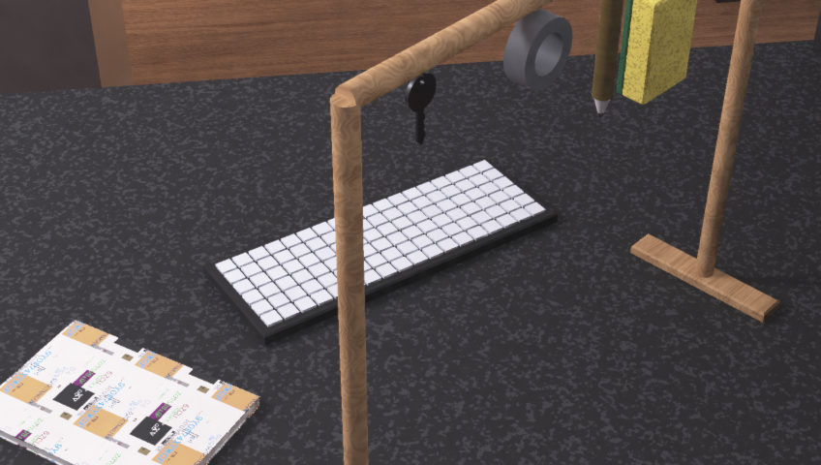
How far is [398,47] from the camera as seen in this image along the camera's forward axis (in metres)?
3.062

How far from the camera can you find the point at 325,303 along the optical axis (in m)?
1.350

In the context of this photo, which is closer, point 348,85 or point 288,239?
point 348,85

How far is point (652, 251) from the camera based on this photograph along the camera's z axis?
4.660 ft

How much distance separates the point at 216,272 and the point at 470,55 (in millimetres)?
1737

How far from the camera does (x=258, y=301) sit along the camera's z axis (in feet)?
4.434

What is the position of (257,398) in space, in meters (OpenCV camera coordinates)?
(-0.140, 0.152, 1.249)

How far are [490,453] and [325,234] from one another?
1.096ft

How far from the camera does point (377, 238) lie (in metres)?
1.429

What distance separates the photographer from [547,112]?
1650 mm

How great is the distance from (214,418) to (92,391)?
120 mm

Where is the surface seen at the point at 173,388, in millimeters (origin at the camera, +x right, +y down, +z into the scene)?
(-218, 144, 1259)

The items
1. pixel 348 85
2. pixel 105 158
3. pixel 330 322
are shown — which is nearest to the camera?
pixel 348 85

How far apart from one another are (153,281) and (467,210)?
0.339m

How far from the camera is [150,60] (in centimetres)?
301.4

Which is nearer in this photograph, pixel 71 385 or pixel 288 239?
pixel 71 385

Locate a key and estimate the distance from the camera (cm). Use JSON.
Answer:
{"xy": [419, 100], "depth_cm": 89.7}

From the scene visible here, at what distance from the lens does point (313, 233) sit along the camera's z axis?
4.702 ft
